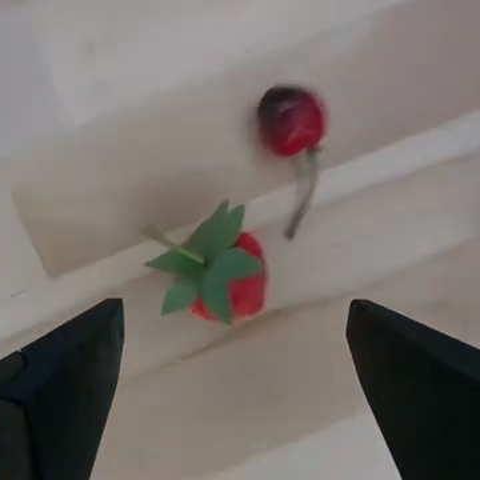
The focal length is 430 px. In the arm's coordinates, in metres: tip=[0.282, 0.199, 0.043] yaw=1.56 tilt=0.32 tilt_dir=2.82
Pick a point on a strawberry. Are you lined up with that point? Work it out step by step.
Strawberry: pixel (220, 272)
Going straight down, the gripper lands at: (210, 302)
Error right in the image ~ 0.004 m
Error up in the image ~ 0.010 m
Image right, in the arm's axes = (cos(yaw), sin(yaw)) = (cos(1.56), sin(1.56)) = (0.011, 1.000)
Image up, in the arm's axes = (-sin(yaw), cos(yaw)) = (-1.000, 0.011)
Move = error right * image right + error up * image up = 0.004 * (0.011, 1.000) + 0.010 * (-1.000, 0.011) = (-0.010, 0.004) m
Target = tip + move = (0.282, 0.199) + (-0.010, 0.004) = (0.272, 0.203) m
Length of the move = sqrt((-0.010)**2 + 0.004**2) = 0.011 m
Lined up (within 0.02 m)? 0.011 < 0.02, so yes
